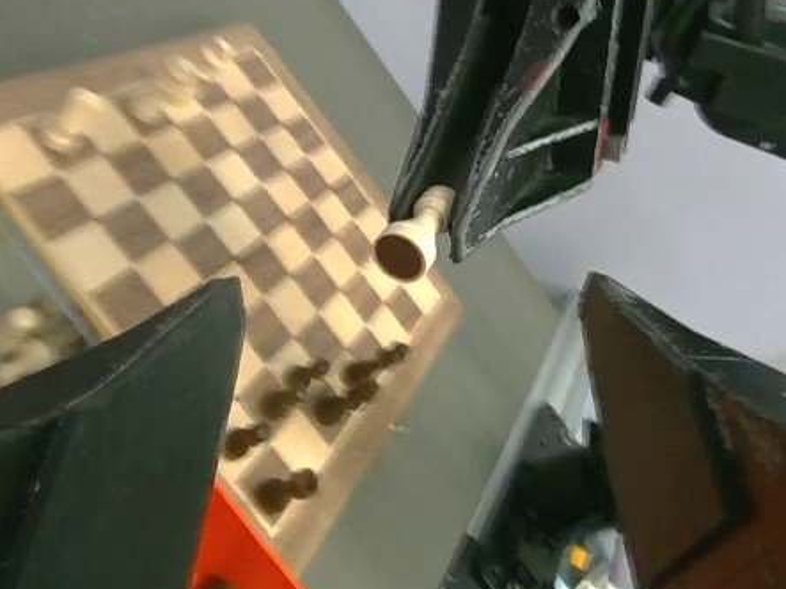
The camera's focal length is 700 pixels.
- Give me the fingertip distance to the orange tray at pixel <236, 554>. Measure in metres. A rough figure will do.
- Approx. 0.22 metres.
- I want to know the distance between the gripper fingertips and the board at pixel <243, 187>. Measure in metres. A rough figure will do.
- Approx. 0.32 metres.
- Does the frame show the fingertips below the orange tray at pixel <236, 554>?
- No.
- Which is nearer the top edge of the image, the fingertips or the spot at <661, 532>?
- The fingertips.
